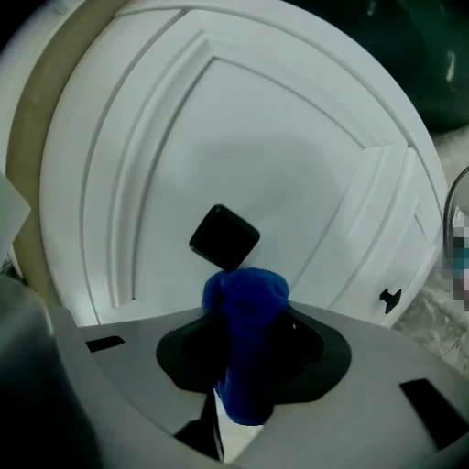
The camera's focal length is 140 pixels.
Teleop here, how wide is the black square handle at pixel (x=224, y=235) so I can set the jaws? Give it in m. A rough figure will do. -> 0.03m
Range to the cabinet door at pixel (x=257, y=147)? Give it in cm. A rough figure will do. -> 7cm
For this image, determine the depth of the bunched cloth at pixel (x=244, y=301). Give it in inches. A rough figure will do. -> 3in
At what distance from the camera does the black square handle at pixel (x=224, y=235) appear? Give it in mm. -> 71mm
